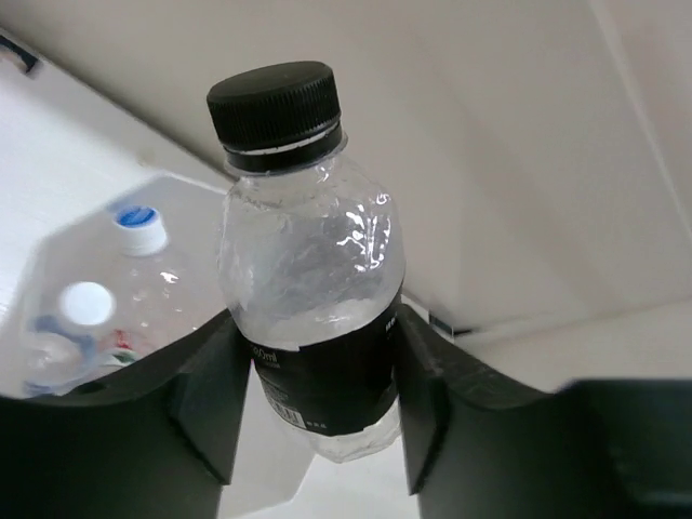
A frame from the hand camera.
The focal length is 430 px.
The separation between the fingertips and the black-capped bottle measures 0.05 meters.
